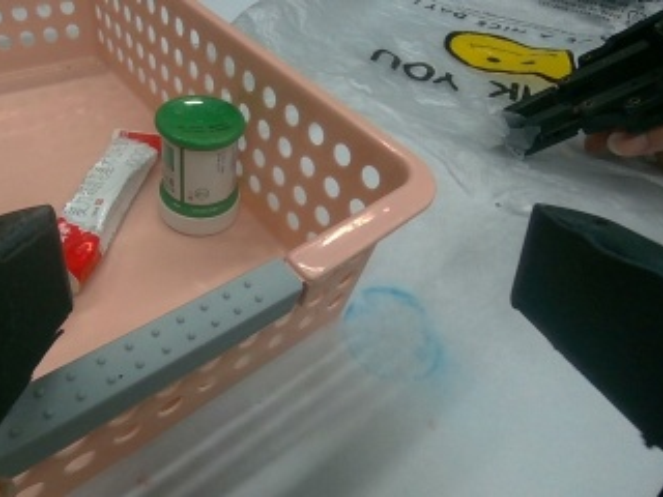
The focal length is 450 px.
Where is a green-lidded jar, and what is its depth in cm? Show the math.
Location: (199, 164)
Edge pixels: (199, 96), (199, 232)
Size in pixels = 232 - 96 = 136 px
Actual size ≈ 6.4 cm
Distance from the camera = focal length * actual size / size in pixels = 450 * 6.4 / 136 = 21.2 cm
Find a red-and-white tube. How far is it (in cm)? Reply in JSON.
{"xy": [102, 195], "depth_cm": 21.1}
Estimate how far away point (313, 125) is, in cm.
17.7
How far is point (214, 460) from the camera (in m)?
0.16
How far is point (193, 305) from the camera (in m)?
0.10
